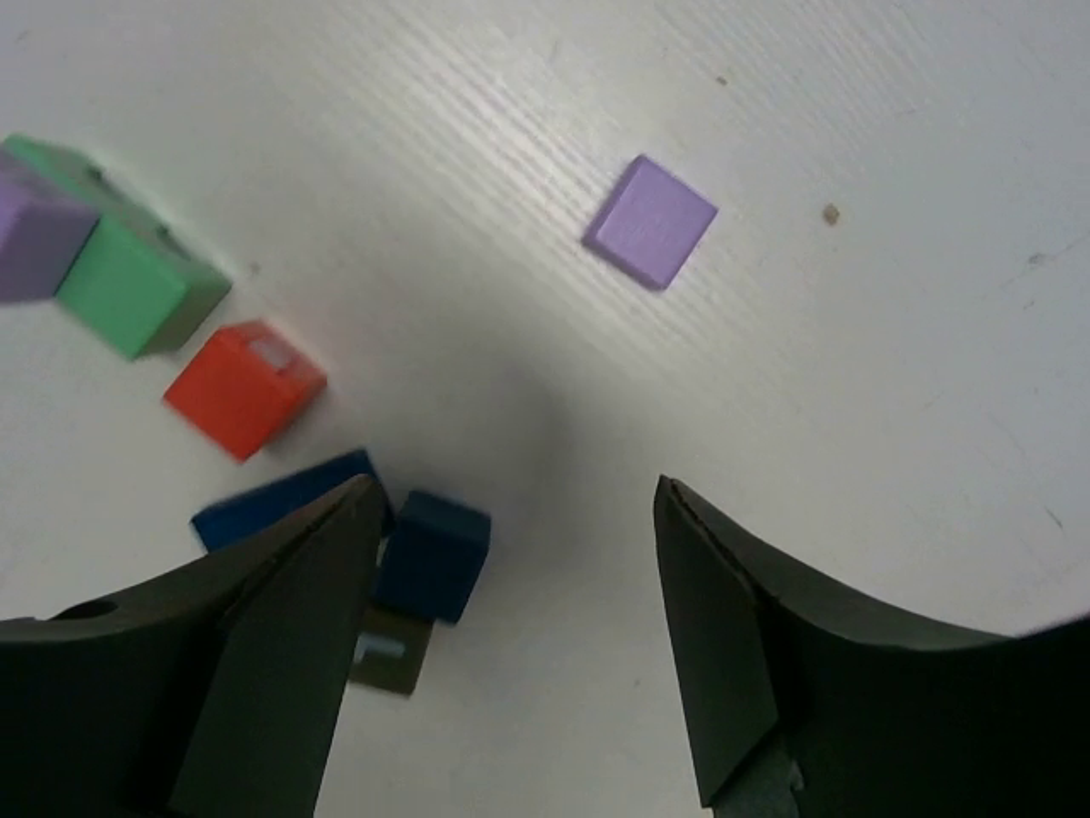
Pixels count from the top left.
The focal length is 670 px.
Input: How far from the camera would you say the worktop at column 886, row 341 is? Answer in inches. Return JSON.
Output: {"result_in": 9.0}
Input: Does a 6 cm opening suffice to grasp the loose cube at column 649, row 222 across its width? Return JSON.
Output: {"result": true}
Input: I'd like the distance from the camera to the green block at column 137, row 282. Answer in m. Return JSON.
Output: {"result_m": 0.184}
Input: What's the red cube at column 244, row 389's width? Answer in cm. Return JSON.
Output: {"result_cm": 3.3}
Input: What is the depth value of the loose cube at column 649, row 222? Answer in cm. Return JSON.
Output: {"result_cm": 20.2}
